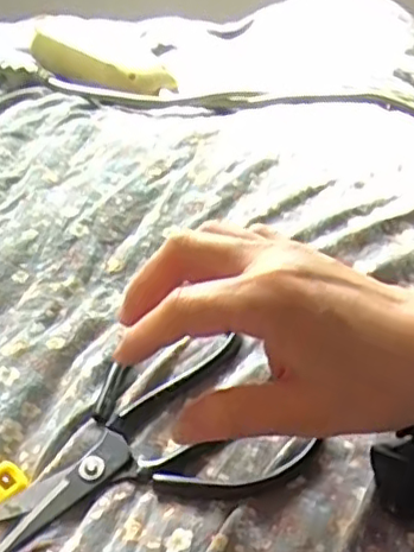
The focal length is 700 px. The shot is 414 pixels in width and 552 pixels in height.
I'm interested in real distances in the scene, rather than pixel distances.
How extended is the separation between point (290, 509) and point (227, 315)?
101mm

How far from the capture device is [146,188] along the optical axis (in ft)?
1.601

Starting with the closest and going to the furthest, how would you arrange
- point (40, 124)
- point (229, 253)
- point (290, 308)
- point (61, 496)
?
point (290, 308) → point (229, 253) → point (61, 496) → point (40, 124)

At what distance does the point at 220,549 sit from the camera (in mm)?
285

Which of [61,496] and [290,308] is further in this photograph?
[61,496]

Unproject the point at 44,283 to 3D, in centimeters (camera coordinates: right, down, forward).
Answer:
(-9.8, 0.5, 42.9)

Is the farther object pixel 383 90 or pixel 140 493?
pixel 383 90

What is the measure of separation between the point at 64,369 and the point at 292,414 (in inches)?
6.26

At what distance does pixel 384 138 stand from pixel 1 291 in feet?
0.911

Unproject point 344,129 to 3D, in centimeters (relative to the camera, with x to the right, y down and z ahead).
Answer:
(9.6, -10.1, 49.5)

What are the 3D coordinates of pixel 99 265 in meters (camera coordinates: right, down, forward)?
(-0.067, -0.006, 0.444)

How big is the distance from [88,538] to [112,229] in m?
0.216

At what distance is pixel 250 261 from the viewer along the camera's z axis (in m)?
0.287

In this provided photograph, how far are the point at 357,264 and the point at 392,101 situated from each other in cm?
19.6

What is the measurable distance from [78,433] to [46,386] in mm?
44

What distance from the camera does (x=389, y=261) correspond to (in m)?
0.409

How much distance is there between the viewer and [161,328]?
0.285 meters

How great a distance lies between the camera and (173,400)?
0.357m

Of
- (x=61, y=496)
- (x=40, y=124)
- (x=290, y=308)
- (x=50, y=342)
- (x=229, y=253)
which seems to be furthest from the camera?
(x=40, y=124)

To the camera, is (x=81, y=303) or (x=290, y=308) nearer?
(x=290, y=308)

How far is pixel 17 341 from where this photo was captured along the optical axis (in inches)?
15.69

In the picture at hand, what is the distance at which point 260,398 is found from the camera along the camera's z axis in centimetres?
28.0

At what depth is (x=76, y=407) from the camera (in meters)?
0.360
